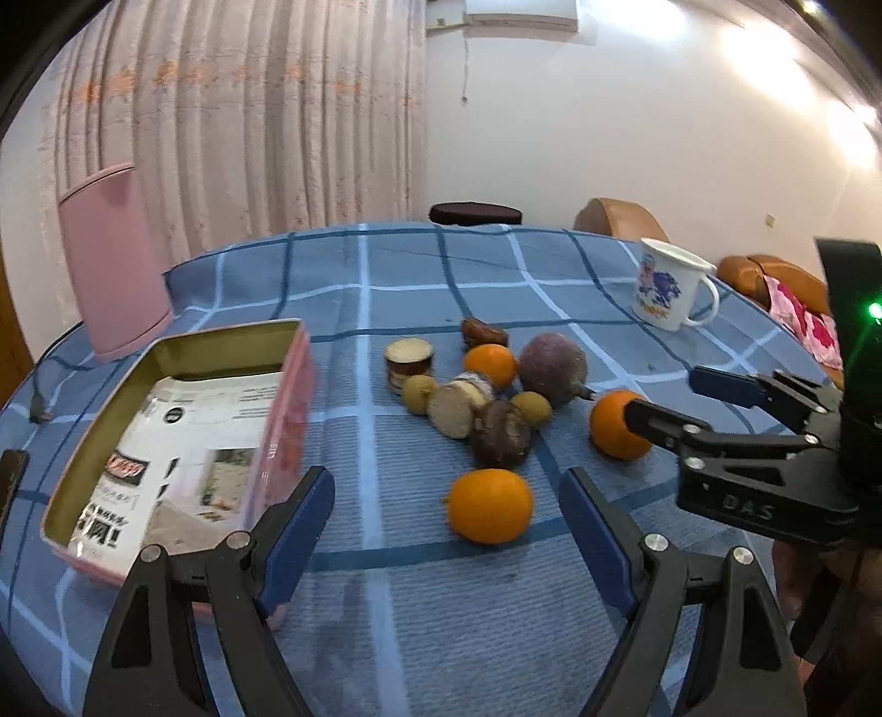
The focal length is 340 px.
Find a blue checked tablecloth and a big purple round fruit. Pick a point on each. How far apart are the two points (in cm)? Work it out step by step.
Blue checked tablecloth: at (441, 265), depth ≈ 42.0 cm
Big purple round fruit: at (553, 359), depth ≈ 20.6 cm
Gap in the image plane ≈ 15.3 cm
Depth gap = 42.0 - 20.6 = 21.4 cm
Distance = √(gap in the image plane² + depth gap²) = √(15.3² + 21.4²) = 26.3 cm
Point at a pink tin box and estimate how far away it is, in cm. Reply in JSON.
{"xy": [182, 442], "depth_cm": 18.3}
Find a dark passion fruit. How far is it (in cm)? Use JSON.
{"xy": [501, 436], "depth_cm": 17.6}
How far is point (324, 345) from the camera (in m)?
0.29
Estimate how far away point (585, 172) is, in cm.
201.6
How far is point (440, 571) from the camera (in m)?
0.14
